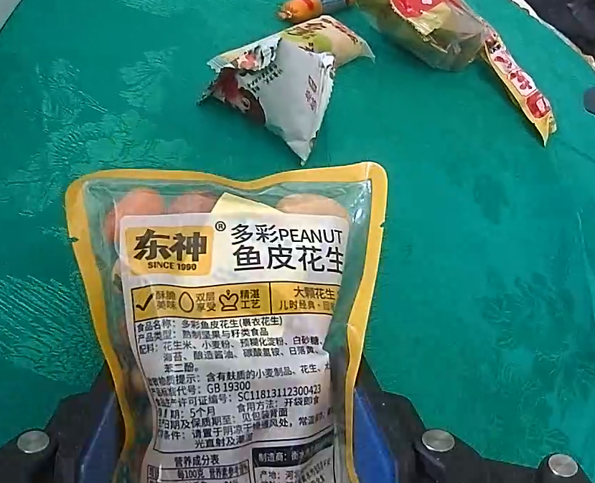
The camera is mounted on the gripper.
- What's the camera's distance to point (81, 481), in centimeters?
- Looks like 6.3 cm.
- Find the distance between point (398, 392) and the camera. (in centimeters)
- It's about 16.0 cm away.
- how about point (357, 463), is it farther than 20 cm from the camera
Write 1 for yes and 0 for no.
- 0
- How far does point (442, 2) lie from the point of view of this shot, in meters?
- Approximately 0.250 m.
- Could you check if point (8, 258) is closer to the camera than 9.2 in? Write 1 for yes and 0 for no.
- 1
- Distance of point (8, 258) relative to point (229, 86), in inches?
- Roughly 4.5 in.
